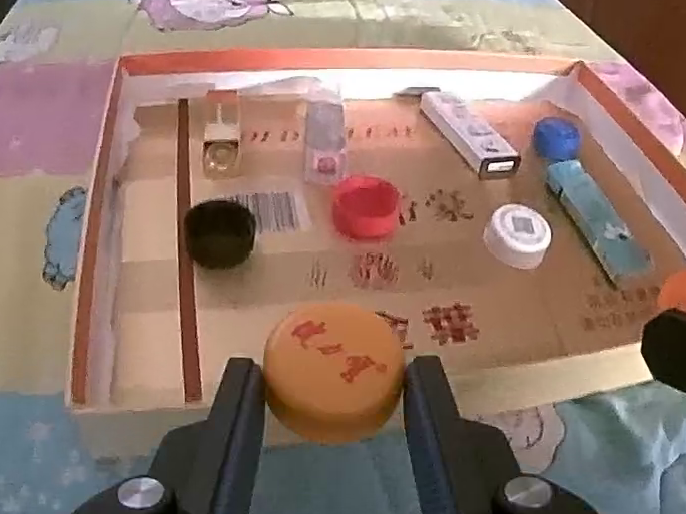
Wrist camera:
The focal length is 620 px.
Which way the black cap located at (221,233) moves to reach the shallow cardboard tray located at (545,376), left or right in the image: right.
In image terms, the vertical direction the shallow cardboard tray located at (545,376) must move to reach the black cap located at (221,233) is up.
